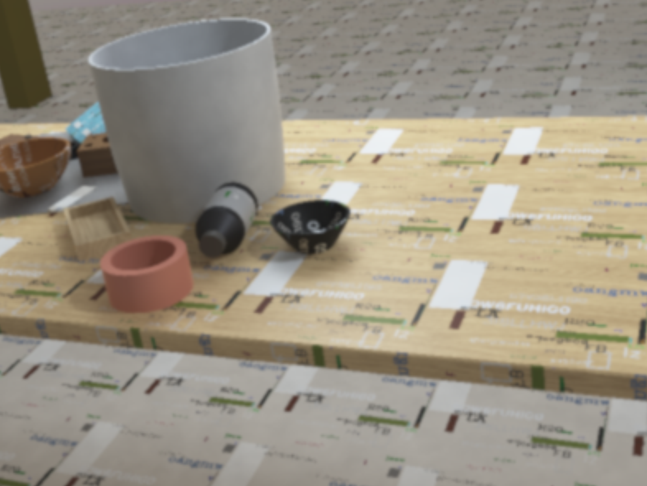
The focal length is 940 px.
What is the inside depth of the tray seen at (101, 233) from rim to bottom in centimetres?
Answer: 1.7
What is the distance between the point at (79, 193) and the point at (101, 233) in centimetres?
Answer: 17.0
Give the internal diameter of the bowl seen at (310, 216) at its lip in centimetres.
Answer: 9.1
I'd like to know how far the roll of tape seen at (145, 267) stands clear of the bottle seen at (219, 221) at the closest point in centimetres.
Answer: 2.0
